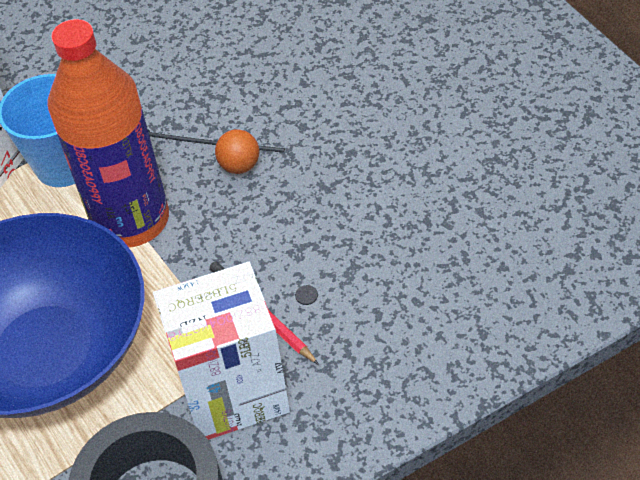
Question: distance from camera to the surface at (228, 67) in inches? Round it. Just the number.
Answer: 44

Question: How far off is the bottle at pixel (105, 138) from whoever took this picture in inches? Round it. Just the number.
Answer: 34

Question: dist the ball at pixel (237, 151) to the bottle at pixel (105, 138) in inches? Round it. Just the number.
Answer: 6

Question: Can you tell how much farther the camera is from the coin at pixel (306, 295) than from the box at pixel (224, 350) in inches? Round it. Just the number.
Answer: 6

Question: Camera-to-ball at pixel (237, 151) range in inches? Round it. Just the number.
Answer: 39

Question: What's the straight distance from the box at pixel (224, 350) over to the coin at pixel (306, 295) in inches? Round it. Just the number.
Answer: 7

